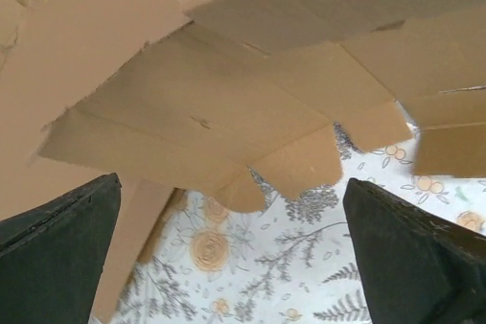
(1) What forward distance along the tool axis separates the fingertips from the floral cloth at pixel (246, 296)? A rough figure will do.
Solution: 2 inches forward.
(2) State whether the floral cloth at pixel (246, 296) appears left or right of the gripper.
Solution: Easy: right.
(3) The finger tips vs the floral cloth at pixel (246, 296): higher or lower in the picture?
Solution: The finger tips are higher in the picture.
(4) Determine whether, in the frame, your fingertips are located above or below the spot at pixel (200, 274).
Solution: In the frame, the fingertips are above the spot at pixel (200, 274).
